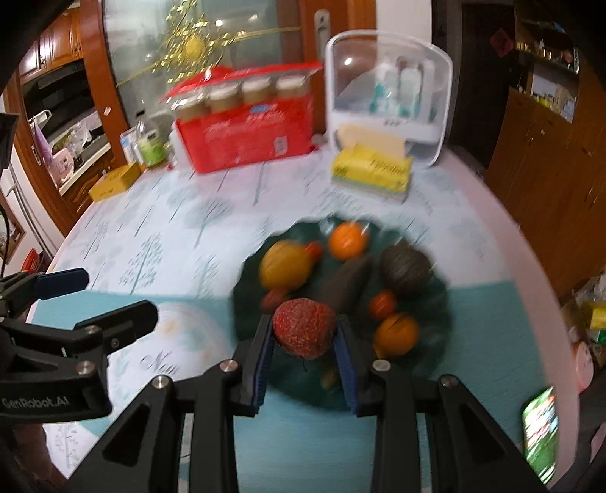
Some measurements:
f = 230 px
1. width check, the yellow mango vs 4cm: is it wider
yes
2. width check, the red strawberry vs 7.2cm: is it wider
no
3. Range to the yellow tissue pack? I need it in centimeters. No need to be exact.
34cm
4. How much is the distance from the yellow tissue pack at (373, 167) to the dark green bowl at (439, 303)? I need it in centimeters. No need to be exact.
24cm
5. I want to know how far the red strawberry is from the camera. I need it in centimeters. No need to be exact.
10cm
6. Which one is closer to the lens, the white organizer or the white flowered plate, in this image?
the white flowered plate
